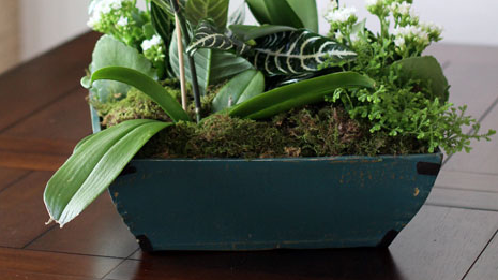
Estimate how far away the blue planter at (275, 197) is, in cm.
191.6
